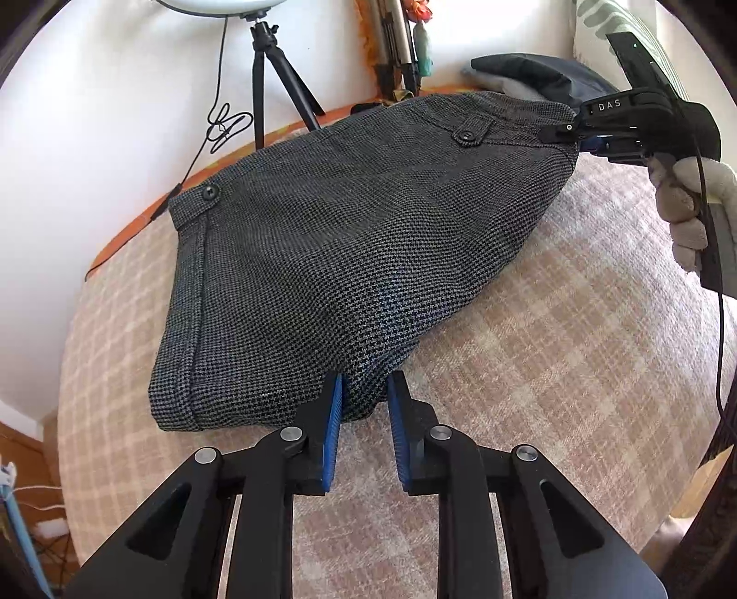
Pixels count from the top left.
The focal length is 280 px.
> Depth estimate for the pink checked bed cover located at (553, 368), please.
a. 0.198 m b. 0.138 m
b. 0.138 m
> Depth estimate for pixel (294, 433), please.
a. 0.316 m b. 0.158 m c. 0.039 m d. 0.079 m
d. 0.079 m
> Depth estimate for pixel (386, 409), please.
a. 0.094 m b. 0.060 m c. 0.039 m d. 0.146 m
d. 0.146 m
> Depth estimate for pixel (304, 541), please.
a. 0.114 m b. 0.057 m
a. 0.114 m
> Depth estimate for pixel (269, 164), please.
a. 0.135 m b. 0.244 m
b. 0.244 m
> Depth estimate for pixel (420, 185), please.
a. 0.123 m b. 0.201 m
b. 0.201 m
